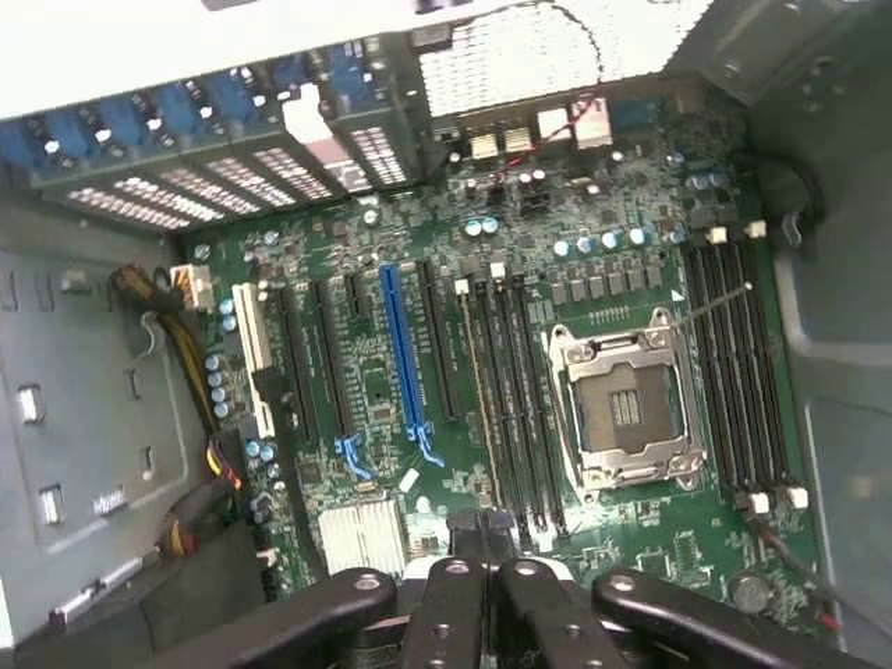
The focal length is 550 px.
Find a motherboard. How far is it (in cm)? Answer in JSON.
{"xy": [540, 337], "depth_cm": 30.6}
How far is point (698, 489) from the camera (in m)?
0.304
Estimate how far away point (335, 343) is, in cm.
30.8
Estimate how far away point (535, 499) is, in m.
0.305
